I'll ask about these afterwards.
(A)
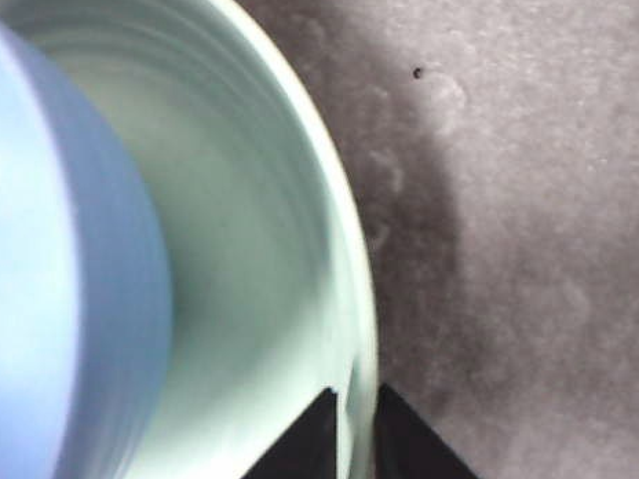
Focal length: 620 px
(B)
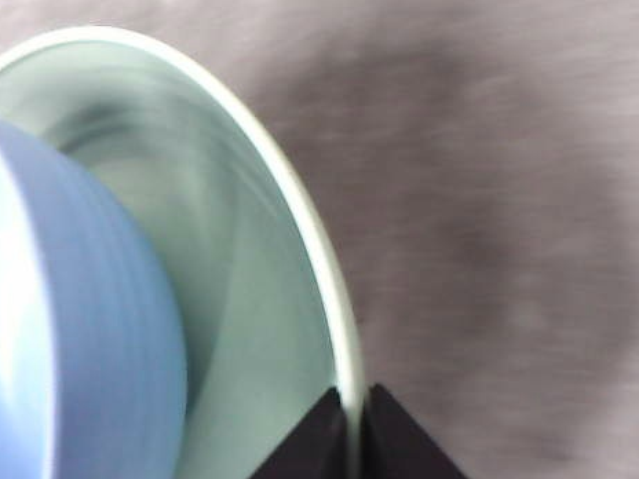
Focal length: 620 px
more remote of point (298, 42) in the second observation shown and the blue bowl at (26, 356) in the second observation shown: point (298, 42) in the second observation shown
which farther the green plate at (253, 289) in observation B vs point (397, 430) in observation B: green plate at (253, 289) in observation B
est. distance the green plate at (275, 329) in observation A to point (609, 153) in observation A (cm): 8.4
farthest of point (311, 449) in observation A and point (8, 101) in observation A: point (8, 101) in observation A
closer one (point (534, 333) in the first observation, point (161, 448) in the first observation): point (534, 333) in the first observation
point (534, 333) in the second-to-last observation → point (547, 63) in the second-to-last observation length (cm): 5.8
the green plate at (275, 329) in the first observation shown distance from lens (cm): 14.9
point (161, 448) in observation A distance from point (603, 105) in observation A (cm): 13.2
